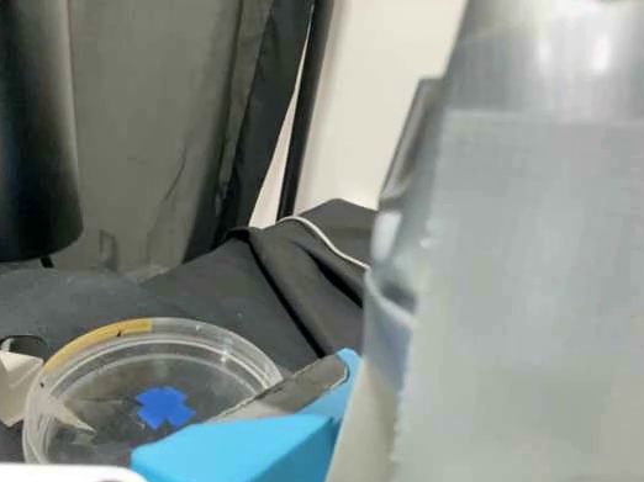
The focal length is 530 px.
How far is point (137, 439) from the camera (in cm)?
21.1
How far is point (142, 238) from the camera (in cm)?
100.1
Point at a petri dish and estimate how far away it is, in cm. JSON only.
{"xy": [131, 382], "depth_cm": 22.9}
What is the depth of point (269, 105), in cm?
104.3
